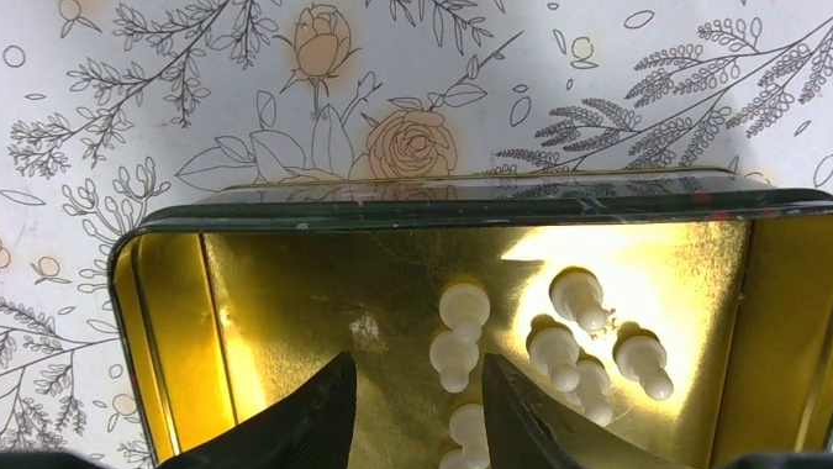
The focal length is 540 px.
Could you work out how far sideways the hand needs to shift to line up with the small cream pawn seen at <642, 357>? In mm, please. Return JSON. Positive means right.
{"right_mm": 70}
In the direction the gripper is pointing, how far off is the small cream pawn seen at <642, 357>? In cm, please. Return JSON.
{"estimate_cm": 1.2}
